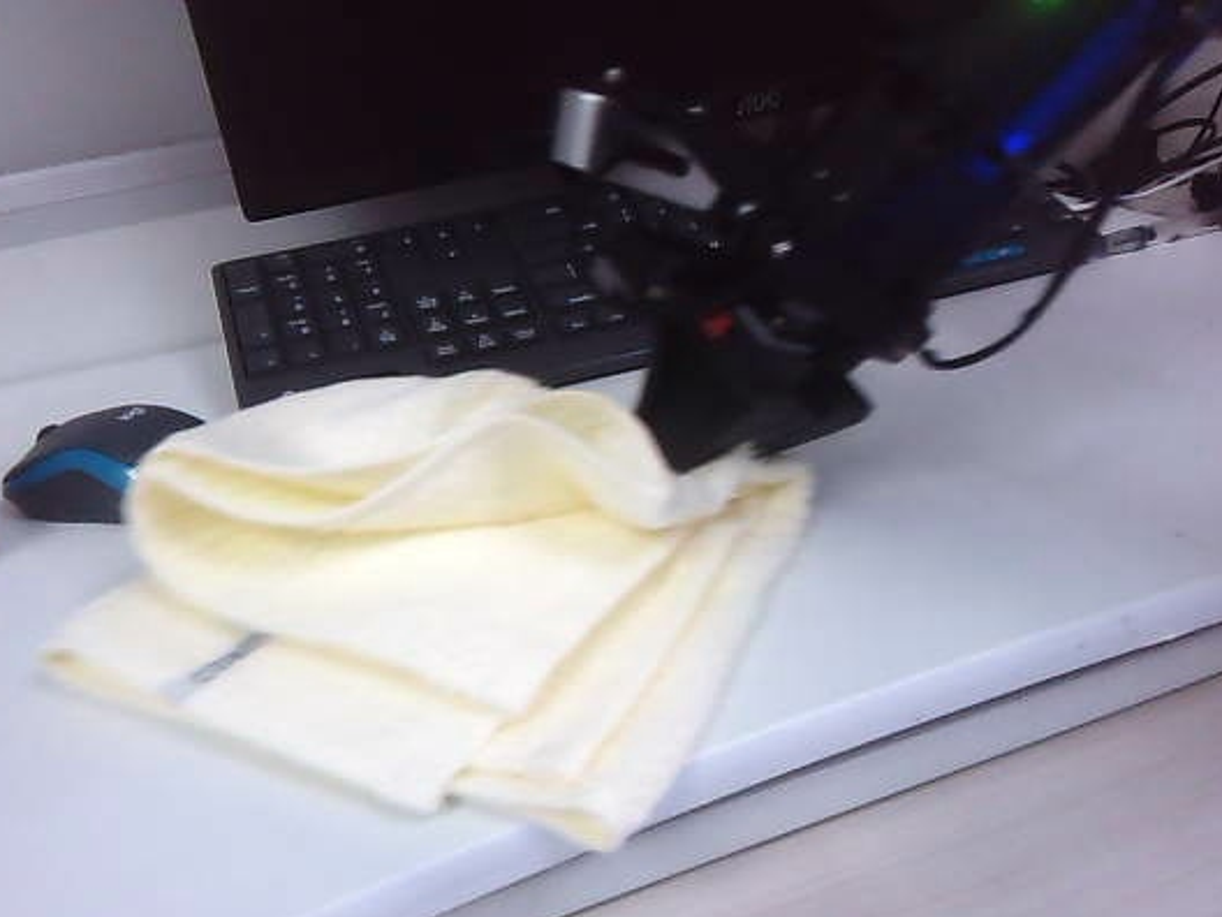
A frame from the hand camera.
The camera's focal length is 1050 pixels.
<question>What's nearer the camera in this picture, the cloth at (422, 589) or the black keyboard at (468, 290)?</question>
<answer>cloth</answer>
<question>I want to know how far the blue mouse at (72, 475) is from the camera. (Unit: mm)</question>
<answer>414</answer>
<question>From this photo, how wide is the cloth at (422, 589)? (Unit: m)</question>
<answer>0.186</answer>
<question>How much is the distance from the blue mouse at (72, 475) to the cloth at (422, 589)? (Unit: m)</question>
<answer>0.178</answer>
